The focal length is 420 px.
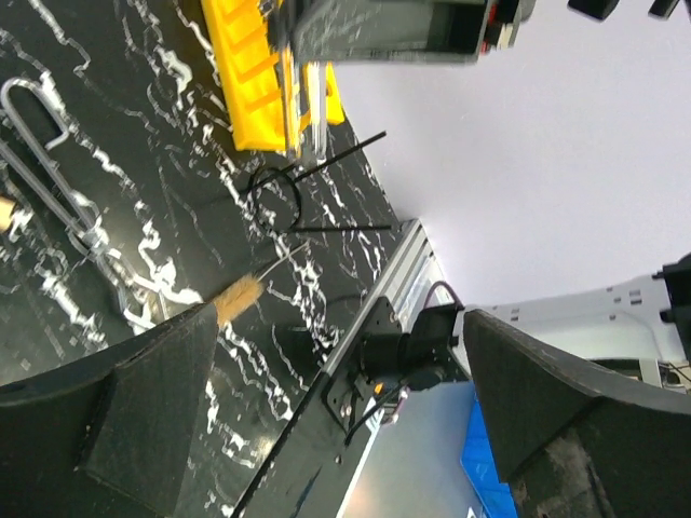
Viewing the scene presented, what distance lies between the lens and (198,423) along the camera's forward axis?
0.356 meters

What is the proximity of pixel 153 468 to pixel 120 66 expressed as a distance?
364mm

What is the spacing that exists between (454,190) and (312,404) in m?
0.442

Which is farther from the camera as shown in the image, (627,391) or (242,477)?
(242,477)

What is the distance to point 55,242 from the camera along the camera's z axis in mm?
291

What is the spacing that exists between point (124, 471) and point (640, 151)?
2.316 feet

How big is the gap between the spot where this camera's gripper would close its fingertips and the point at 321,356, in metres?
0.363

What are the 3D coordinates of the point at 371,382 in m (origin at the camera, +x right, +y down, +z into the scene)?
(0.032, 0.152, 0.537)

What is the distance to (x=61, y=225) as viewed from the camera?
29.7 centimetres

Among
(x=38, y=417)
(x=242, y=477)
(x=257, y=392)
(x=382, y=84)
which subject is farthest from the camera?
(x=382, y=84)

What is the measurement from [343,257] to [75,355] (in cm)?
34.3

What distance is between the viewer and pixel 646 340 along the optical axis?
1.126 feet

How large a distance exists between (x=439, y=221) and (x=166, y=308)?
1.777 feet

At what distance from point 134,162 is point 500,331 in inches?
13.24

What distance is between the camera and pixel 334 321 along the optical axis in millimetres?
529

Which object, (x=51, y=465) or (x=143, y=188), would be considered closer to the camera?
(x=51, y=465)

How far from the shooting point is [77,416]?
70 millimetres

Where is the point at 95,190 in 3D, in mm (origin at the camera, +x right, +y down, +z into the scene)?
(-193, -56, 320)

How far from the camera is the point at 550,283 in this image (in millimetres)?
760

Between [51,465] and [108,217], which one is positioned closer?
[51,465]

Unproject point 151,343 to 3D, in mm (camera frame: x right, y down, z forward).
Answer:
(-48, 20, 103)

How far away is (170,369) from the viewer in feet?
0.352

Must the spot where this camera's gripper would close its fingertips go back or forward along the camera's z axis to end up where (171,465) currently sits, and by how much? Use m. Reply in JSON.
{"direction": "back", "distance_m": 0.039}

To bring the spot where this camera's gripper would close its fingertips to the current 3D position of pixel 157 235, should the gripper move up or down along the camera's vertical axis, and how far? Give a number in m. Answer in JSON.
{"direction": "up", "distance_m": 0.042}

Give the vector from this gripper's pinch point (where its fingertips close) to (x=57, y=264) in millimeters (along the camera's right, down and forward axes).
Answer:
(-200, -18, 141)

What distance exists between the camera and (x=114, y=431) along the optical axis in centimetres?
8.2

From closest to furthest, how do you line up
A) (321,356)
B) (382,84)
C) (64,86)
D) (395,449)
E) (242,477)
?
1. (64,86)
2. (242,477)
3. (321,356)
4. (395,449)
5. (382,84)
